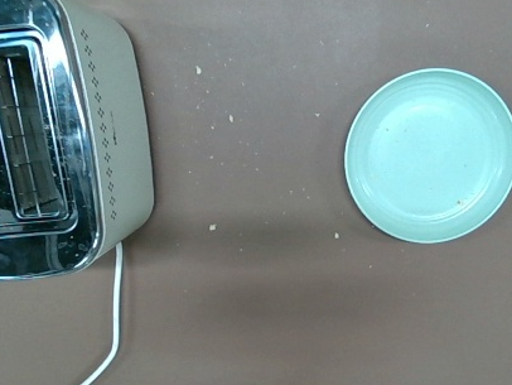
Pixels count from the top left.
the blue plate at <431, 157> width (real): 19.8 cm
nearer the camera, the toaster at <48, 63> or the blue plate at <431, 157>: the toaster
